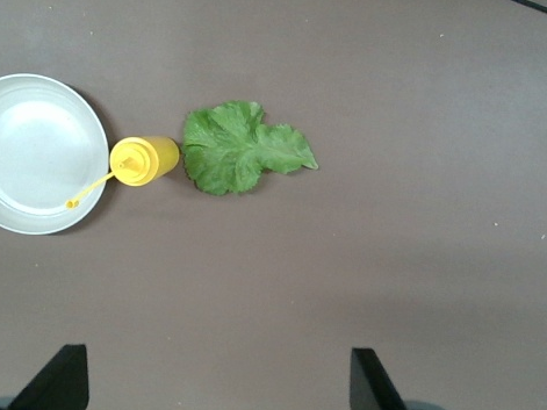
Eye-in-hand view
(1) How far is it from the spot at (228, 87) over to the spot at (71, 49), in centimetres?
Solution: 20.2 centimetres
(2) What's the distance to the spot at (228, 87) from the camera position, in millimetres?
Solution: 556 millimetres
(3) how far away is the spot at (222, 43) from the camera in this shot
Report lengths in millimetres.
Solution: 547 millimetres
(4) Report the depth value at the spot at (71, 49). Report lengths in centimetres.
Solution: 54.3 centimetres
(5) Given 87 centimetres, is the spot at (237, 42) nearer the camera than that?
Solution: Yes
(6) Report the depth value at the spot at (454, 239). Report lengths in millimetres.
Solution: 593 millimetres
